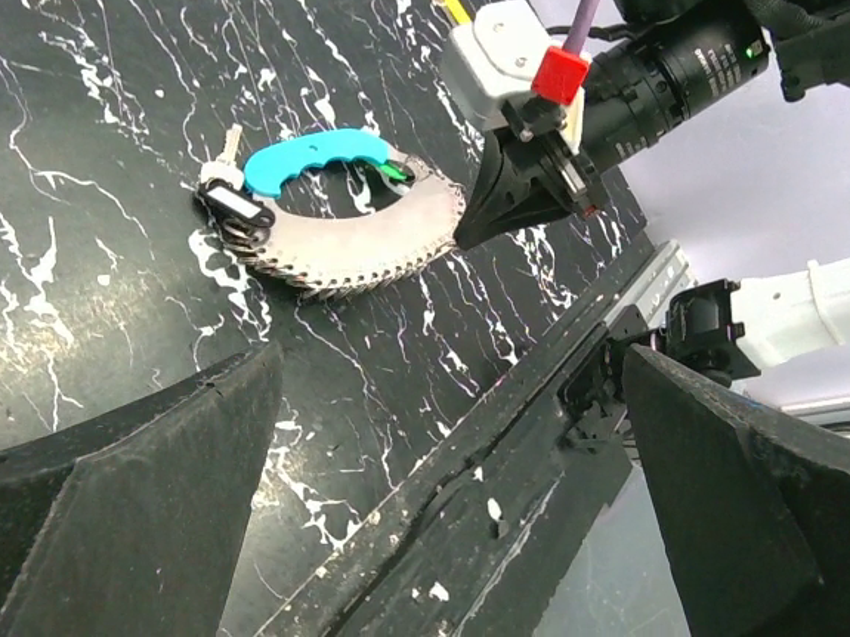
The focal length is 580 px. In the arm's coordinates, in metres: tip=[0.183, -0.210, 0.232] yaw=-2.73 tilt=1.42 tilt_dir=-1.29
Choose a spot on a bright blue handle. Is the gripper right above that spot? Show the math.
Bright blue handle: at (281, 163)
Spot straight below the gripper: (158, 470)
Error right in the image: about 0.023 m
Error up in the image: about 0.198 m
Image right, in the arm's axes = (cos(yaw), sin(yaw)) = (cos(-2.73), sin(-2.73)) = (-0.916, -0.400)
Image up, in the arm's axes = (-sin(yaw), cos(yaw)) = (0.400, -0.916)
Move = error right * image right + error up * image up = 0.023 * (-0.916, -0.400) + 0.198 * (0.400, -0.916) = (0.058, -0.191) m
Goal = tip + move = (0.183, -0.210) + (0.058, -0.191) = (0.241, -0.401) m
Length of the move = sqrt(0.058^2 + (-0.191)^2) = 0.200 m
Lined up (within 0.02 m)? 0.200 >= 0.02, so no
